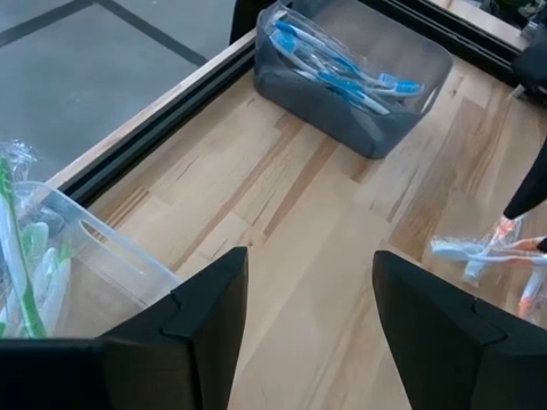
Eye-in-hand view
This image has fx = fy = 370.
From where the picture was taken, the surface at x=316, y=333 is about 30 centimeters away.
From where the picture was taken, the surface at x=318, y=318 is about 30 centimeters away.
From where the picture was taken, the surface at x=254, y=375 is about 27 centimeters away.
